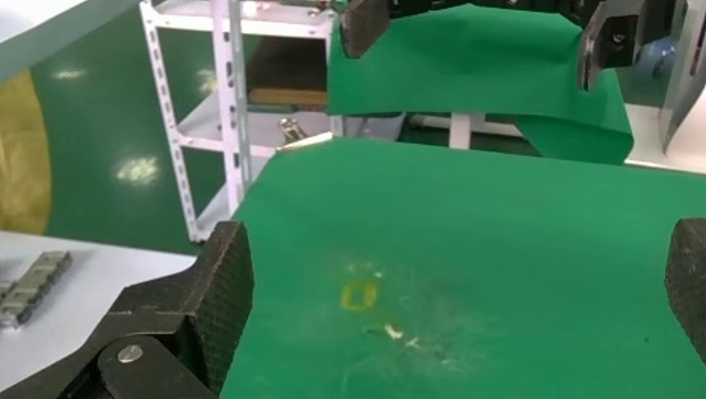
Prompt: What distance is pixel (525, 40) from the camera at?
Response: The depth is 137.0 cm.

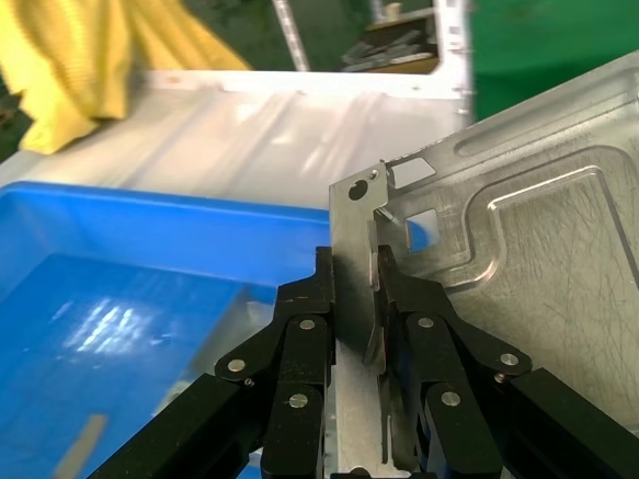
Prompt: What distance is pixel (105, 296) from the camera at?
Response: The depth is 46.3 cm.

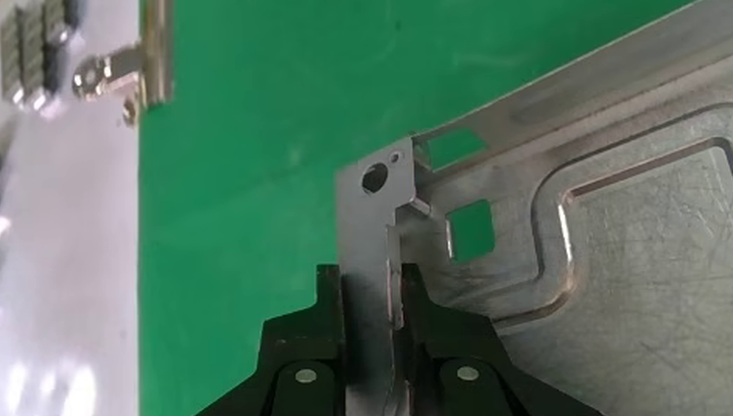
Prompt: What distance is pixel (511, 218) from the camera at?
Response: The depth is 18.4 cm.

